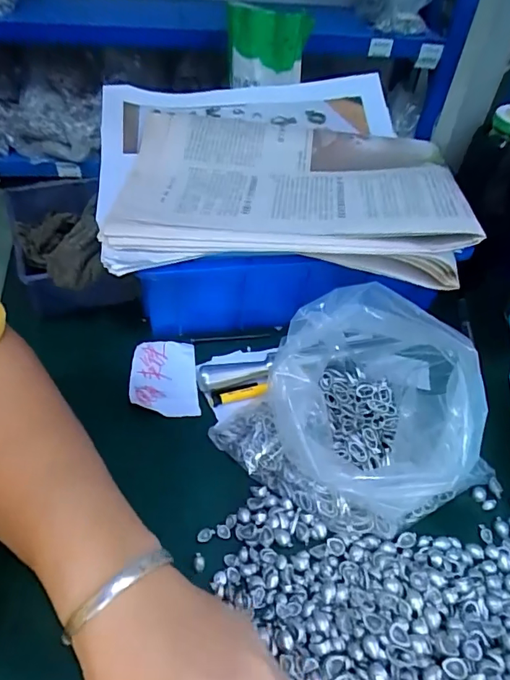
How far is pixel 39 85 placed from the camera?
7.395 feet

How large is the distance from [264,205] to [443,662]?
1.049 feet

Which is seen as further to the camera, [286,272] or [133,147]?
[133,147]

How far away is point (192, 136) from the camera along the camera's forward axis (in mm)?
460

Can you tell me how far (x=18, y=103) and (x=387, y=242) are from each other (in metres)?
2.32

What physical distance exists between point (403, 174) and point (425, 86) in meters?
1.45

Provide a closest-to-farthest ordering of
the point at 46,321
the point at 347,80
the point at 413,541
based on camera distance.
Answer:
the point at 413,541, the point at 46,321, the point at 347,80

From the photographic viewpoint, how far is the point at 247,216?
0.38 metres

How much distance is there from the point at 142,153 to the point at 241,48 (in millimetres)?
1456

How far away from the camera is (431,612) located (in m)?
0.28

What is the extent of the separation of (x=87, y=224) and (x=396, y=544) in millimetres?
344

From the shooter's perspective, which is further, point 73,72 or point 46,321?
point 73,72

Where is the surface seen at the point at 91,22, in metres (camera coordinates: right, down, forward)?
(-0.655, -1.269, 1.945)

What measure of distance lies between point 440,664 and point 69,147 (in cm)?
219.8

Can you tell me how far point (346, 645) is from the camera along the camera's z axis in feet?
0.90

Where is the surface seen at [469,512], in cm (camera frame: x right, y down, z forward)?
(15.2, 12.2, 34.4)

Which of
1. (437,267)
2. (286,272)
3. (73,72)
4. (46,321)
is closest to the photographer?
(437,267)

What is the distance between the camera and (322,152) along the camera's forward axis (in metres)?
0.45

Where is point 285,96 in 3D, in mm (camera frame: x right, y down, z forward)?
(32, -255, 510)

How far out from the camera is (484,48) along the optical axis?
38.4 cm

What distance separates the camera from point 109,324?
1.445 feet

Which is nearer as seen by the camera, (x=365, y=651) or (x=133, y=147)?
(x=365, y=651)

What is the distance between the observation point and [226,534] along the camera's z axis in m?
0.32
